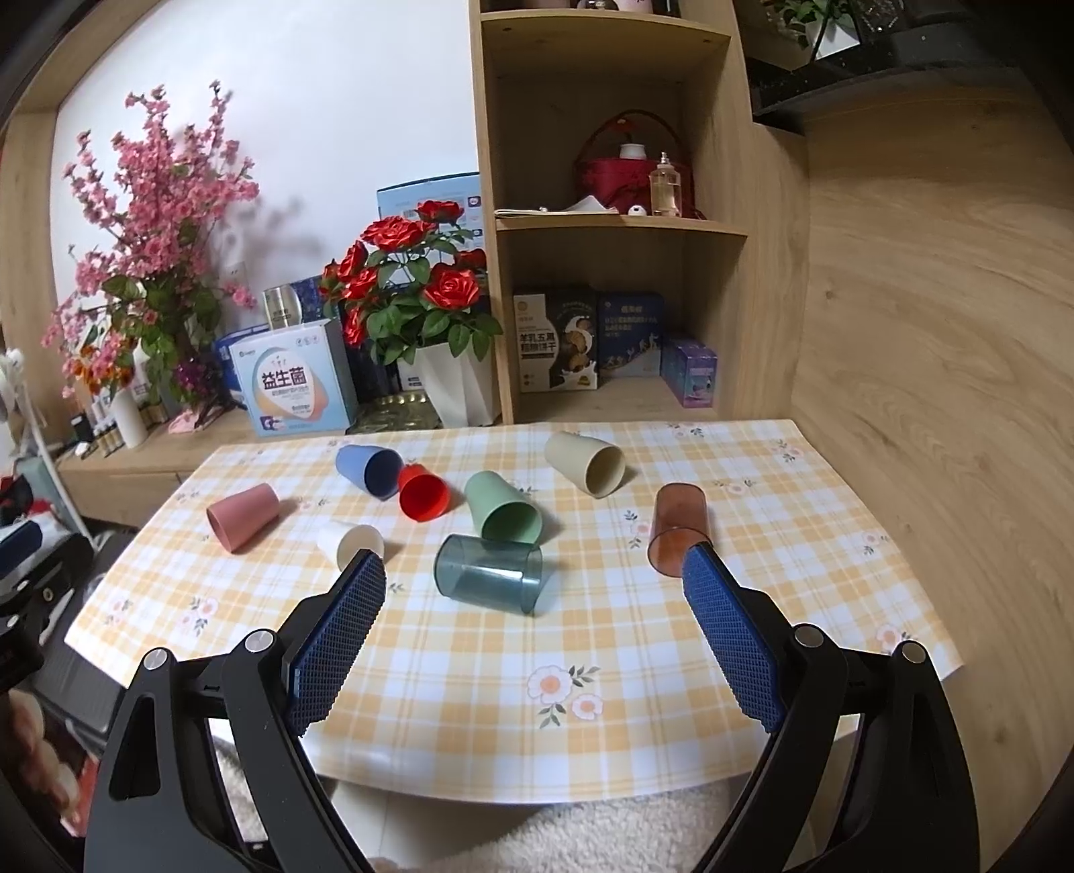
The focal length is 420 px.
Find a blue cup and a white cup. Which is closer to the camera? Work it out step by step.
Blue cup: pixel (374, 468), depth ≈ 55.9 cm
White cup: pixel (341, 540), depth ≈ 40.3 cm
Depths: 40.3 < 55.9
Closer: white cup
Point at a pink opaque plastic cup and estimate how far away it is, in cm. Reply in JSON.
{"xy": [236, 520], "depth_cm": 45.5}
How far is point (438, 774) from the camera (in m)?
0.242
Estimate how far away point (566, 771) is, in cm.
24.3
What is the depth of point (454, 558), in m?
0.379
